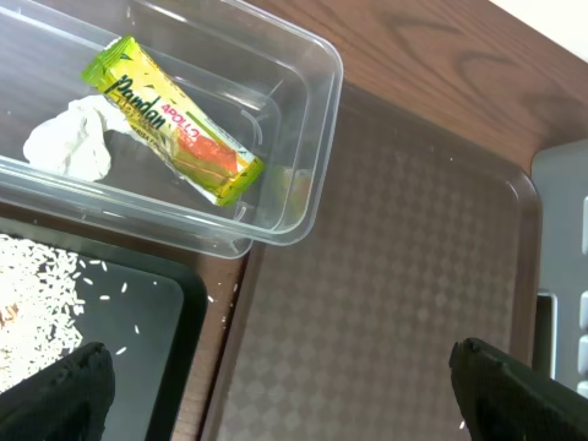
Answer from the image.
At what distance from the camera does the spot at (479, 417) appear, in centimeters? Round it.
~9 centimeters.
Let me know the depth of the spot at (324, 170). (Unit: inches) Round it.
~9 inches.
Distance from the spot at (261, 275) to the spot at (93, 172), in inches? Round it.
~6 inches.
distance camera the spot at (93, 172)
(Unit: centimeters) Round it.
~26 centimeters.
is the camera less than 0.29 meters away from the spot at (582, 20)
No.
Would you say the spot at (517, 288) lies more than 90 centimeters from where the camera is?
No.
